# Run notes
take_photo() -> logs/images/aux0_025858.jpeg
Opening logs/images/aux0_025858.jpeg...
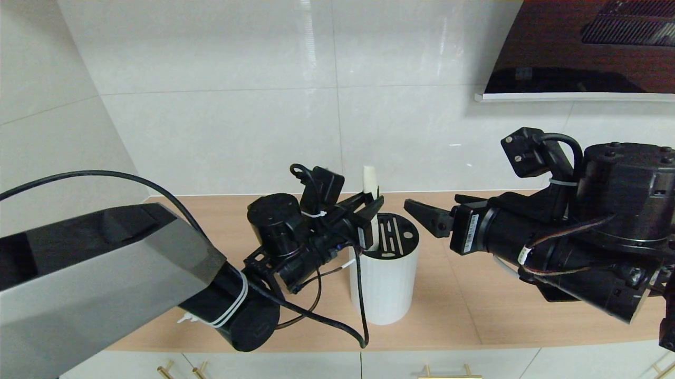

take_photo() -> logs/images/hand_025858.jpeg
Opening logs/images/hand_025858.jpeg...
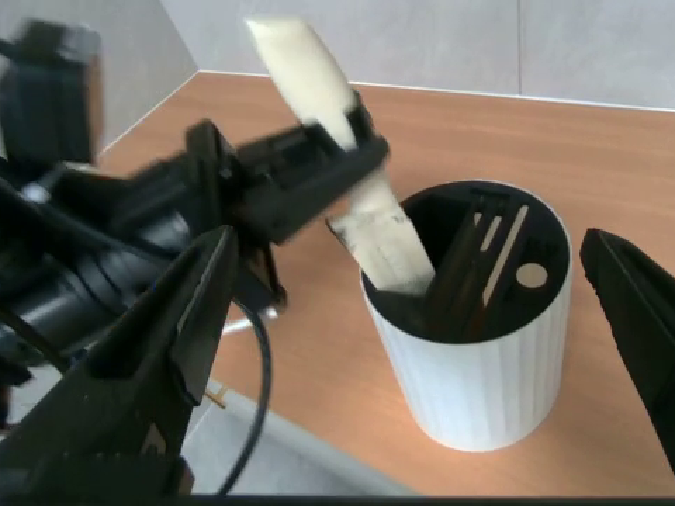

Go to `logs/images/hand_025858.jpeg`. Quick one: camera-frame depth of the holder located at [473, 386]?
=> Around 32.7 centimeters.
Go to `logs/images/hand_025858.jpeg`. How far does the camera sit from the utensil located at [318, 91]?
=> About 25.1 centimeters.
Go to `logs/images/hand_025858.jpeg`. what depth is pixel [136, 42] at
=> About 98.7 centimeters.
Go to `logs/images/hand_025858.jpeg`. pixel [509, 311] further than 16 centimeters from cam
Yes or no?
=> yes
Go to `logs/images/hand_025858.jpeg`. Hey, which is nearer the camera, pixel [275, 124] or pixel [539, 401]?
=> pixel [539, 401]
